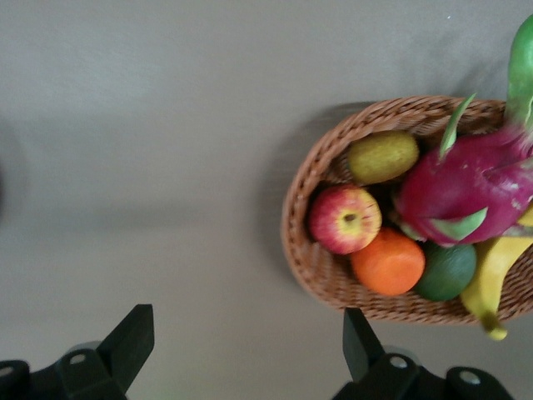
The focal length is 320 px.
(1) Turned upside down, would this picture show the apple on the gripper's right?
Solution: No.
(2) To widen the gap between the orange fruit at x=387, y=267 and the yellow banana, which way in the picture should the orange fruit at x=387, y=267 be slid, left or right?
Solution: Left.
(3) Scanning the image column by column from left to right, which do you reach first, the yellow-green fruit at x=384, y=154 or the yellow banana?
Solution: The yellow-green fruit.
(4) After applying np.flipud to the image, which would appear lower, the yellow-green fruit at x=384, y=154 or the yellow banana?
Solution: The yellow-green fruit.
